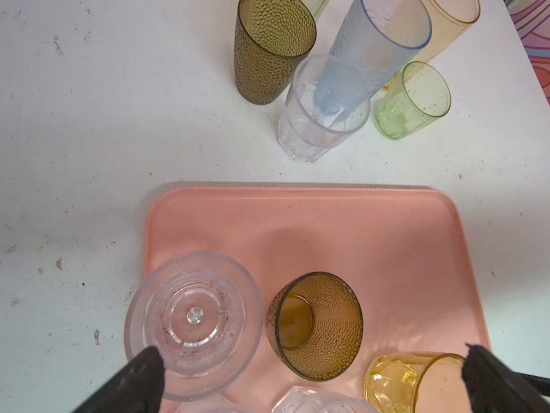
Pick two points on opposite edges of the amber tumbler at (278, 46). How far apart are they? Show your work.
Real span ≈ 7.8 cm
Opposite edges: (234, 42), (310, 49)
Span in pixels = √((310 - 234)² + (49 - 42)²) = 76 px
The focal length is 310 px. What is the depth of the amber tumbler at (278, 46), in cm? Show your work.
Depth = focal length · real span / span in pixels = 310 · 7.8 / 76 = 31.8 cm
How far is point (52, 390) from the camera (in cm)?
23.0
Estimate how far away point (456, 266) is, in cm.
40.8
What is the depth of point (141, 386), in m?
0.09
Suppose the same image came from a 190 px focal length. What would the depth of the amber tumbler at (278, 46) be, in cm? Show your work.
Depth = focal length · real span / span in pixels = 190 · 7.8 / 76 = 19.5 cm
